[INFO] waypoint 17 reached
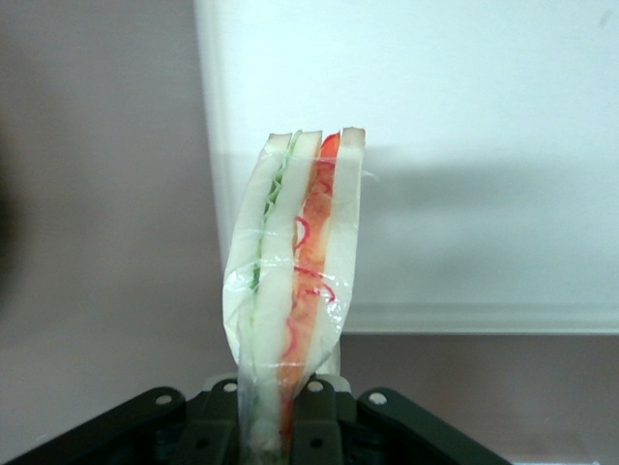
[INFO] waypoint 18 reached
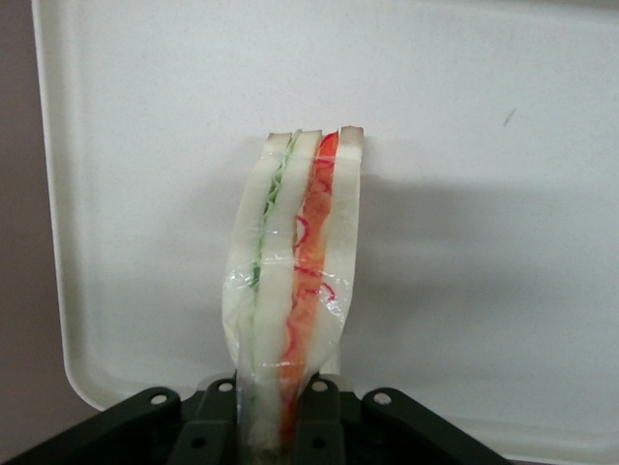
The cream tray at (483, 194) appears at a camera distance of 21 centimeters.
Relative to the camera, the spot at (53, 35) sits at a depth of 19 centimeters.
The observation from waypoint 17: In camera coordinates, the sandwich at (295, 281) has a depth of 13 centimeters.
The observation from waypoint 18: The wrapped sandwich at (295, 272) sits 13 centimeters from the camera.
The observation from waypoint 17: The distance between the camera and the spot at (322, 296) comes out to 13 centimeters.
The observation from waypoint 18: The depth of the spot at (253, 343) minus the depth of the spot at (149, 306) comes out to -12 centimeters.
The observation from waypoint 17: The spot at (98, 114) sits 26 centimeters from the camera.
